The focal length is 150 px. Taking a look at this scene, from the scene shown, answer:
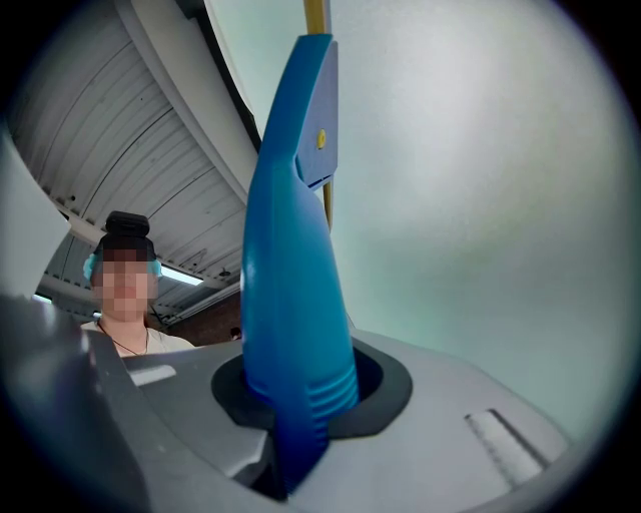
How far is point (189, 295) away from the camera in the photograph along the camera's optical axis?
297.2 centimetres

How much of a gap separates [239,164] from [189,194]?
2.555 ft

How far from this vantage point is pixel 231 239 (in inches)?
92.11

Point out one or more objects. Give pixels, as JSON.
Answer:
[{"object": "handle", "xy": [295, 300]}]

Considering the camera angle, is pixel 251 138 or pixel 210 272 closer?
pixel 251 138

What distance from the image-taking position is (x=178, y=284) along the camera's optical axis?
8.059ft

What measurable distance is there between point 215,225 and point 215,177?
2.526 feet

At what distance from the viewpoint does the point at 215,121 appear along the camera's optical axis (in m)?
0.801

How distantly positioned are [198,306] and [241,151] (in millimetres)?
3488

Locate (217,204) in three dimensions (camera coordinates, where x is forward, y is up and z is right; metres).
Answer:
(1.702, 0.568, -1.249)

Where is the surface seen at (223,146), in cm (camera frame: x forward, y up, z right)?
(99.6, 84.2, -75.6)

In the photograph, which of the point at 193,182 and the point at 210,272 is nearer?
the point at 193,182

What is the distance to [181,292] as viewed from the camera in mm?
2712

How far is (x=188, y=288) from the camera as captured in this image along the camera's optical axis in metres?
2.736

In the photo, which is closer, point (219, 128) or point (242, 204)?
point (219, 128)

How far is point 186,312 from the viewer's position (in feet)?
9.402

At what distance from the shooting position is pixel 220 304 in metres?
3.184

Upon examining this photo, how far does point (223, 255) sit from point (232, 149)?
204.0cm
